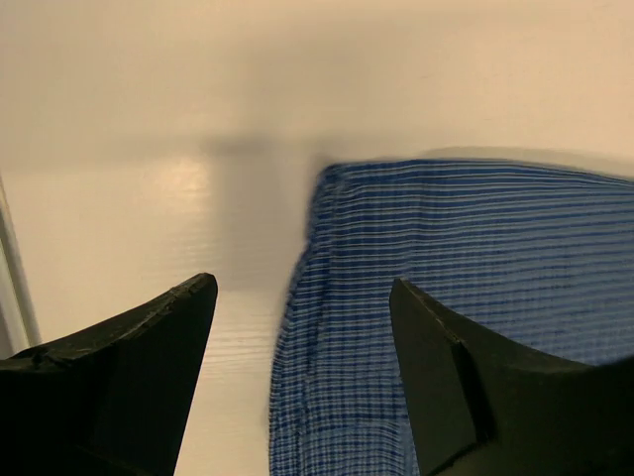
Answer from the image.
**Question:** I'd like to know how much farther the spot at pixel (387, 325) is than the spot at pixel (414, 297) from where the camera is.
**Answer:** 15.0 cm.

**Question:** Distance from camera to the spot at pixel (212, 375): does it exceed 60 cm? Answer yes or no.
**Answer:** No.

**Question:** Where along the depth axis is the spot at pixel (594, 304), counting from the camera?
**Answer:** 28.4 cm.

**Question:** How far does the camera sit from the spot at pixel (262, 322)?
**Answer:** 25.6 cm.

